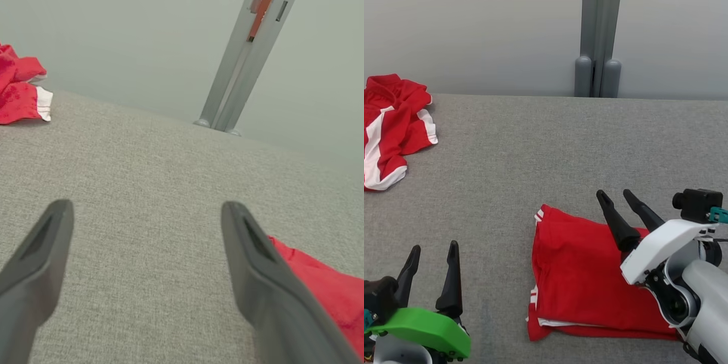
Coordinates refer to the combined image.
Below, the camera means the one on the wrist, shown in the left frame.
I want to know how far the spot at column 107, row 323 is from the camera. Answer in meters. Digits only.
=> 0.213
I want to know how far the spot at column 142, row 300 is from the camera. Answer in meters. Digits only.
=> 0.233
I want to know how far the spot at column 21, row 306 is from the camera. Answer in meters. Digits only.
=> 0.069
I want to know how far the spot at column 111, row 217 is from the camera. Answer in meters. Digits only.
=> 0.279
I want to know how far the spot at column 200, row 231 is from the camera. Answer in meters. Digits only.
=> 0.299
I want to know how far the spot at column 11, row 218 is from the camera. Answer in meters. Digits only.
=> 0.248
